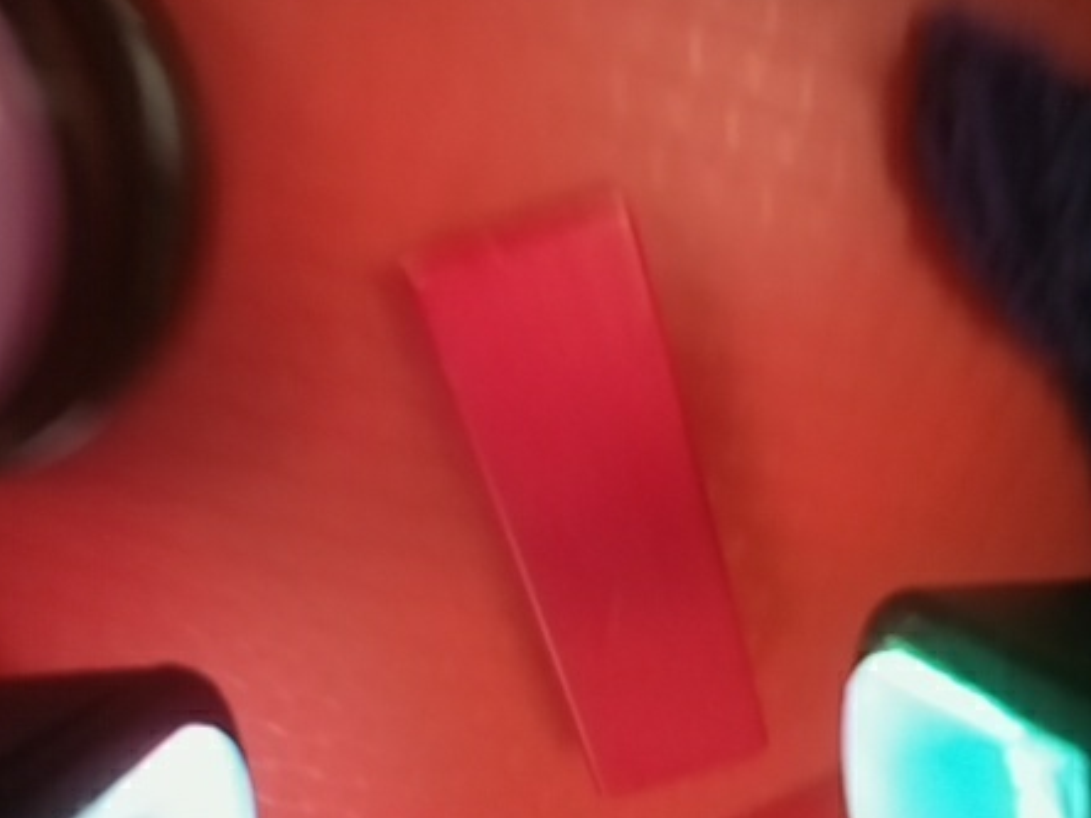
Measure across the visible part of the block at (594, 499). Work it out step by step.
Real size ≈ 3.1 cm
Endpoints: (502, 529), (696, 466)
Apparent size = √((696 - 502)² + (529 - 466)²) = 204 px
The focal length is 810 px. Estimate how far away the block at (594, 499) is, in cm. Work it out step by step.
Distance = focal length · real size / apparent size = 810 · 3.1 / 204 = 12.3 cm
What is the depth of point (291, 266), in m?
0.117
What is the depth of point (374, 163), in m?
0.113
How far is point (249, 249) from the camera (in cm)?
11.5
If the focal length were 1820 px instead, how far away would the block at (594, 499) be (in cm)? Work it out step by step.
Distance = focal length · real size / apparent size = 1820 · 3.1 / 204 = 27.7 cm
